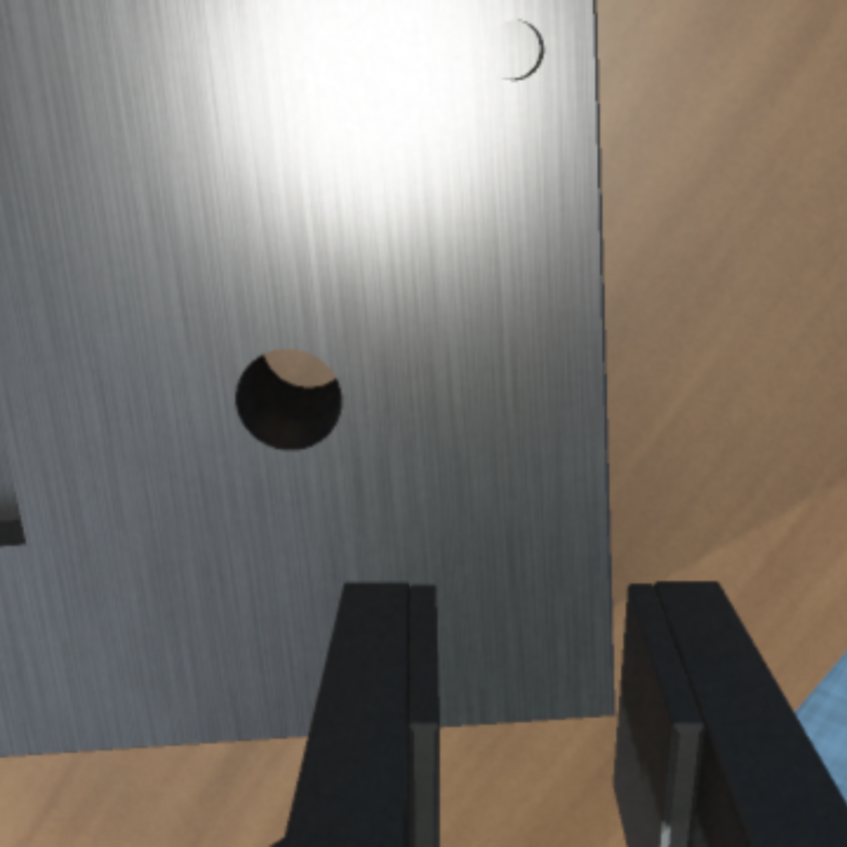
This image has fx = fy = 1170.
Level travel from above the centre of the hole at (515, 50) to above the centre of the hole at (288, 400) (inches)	2 inches
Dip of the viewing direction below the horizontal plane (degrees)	71 degrees
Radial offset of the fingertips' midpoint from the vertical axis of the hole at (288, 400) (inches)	1 inch
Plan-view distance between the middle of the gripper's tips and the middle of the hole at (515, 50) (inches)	2 inches
